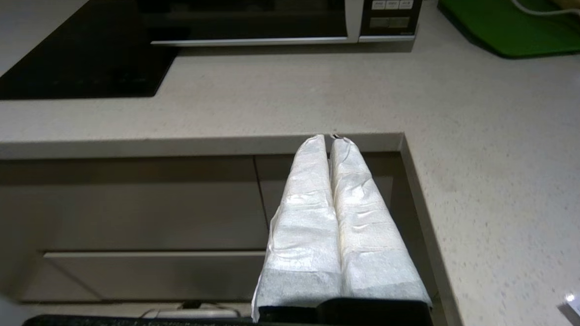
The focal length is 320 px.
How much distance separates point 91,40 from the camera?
674mm

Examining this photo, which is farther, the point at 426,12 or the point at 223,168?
the point at 426,12

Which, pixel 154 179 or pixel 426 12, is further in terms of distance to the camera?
pixel 426 12

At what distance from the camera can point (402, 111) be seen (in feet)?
1.564

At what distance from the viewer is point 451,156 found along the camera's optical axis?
0.413 m

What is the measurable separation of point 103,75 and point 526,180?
685 millimetres

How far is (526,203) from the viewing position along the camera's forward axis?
1.178 feet

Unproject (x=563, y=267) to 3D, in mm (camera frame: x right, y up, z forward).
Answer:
(271, -104, 307)

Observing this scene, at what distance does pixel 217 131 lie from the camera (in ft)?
1.525

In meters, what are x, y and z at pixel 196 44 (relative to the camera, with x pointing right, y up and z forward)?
(-0.173, 0.218, 0.588)

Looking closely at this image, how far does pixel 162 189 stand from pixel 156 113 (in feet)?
0.461

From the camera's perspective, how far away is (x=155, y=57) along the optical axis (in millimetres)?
612

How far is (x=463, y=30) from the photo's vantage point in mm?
634

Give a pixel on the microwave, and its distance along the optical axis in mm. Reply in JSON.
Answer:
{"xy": [256, 13], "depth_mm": 542}

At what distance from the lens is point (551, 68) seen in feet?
1.750

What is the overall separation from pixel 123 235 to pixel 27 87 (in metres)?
0.339

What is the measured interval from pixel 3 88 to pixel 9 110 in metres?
0.081

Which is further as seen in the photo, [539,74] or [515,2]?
[515,2]
